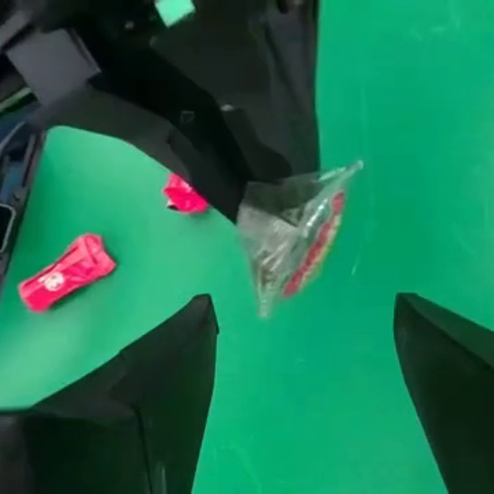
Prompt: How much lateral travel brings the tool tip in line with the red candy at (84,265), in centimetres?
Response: 14.3 to the left

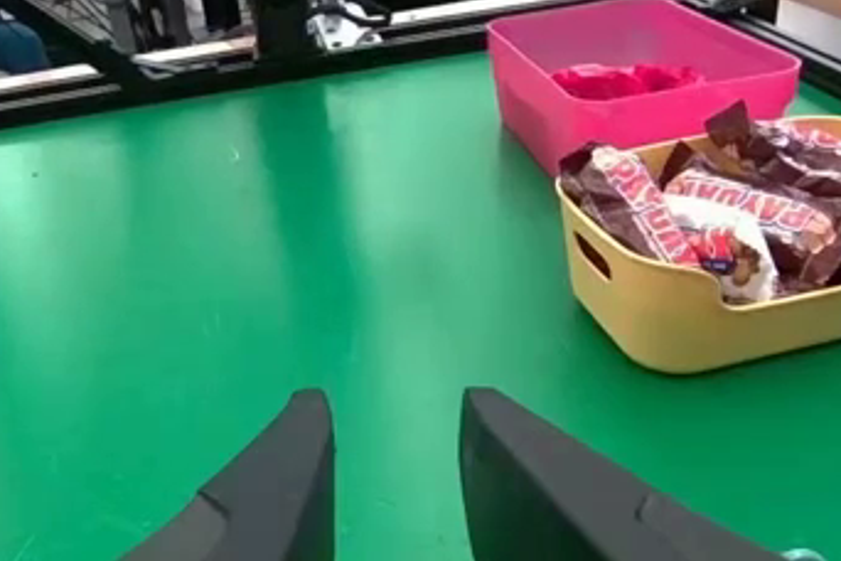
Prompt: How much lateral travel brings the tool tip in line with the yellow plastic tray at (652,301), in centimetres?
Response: 11.7 to the right

